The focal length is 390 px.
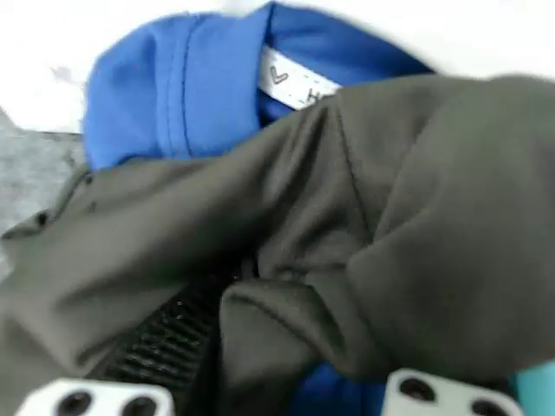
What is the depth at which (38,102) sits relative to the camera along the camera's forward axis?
0.143 meters

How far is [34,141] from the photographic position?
14.4cm

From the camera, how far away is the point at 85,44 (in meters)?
0.142

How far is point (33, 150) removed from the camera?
14.5 centimetres

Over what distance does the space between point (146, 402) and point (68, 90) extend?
0.116 metres

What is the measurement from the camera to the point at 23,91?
5.60 inches

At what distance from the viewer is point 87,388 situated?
7.4 centimetres

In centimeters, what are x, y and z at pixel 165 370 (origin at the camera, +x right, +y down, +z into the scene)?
(-2.2, 3.5, 8.4)

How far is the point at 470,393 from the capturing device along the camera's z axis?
7.3 centimetres

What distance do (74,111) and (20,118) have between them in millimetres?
19

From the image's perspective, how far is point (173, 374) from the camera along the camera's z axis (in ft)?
0.273

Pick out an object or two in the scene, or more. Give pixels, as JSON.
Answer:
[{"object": "dark grey shirt", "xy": [416, 217]}]

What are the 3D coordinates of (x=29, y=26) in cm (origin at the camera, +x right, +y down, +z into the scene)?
(-8.4, -6.3, 14.0)

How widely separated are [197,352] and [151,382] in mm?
12

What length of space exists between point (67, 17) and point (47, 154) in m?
0.049
